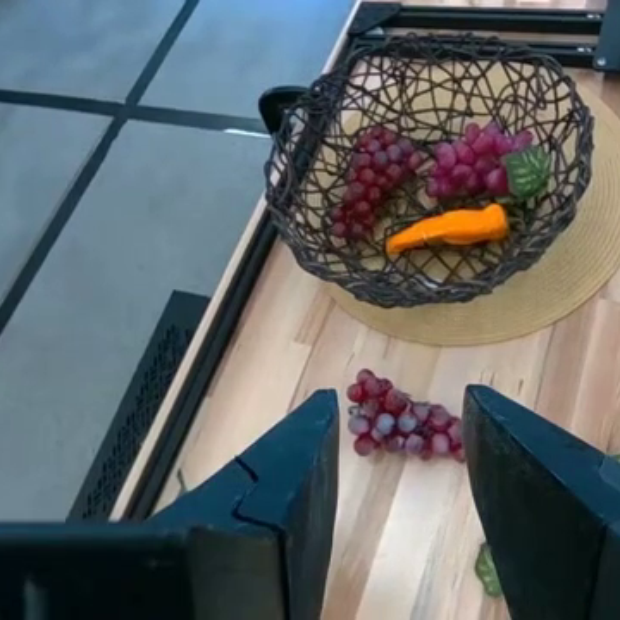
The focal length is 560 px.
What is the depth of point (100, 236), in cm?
190.1
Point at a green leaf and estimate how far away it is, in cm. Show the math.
Location: (526, 164)
Edges: (508, 178), (550, 167)
Apparent size = sqrt((550 - 508)**2 + (178 - 167)**2) = 43 px
Real size ~ 4.3 cm
Depth = focal length * real size / apparent size = 560 * 4.3 / 43 = 56.0 cm
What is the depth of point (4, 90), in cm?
240.7
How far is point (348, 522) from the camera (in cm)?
50.5
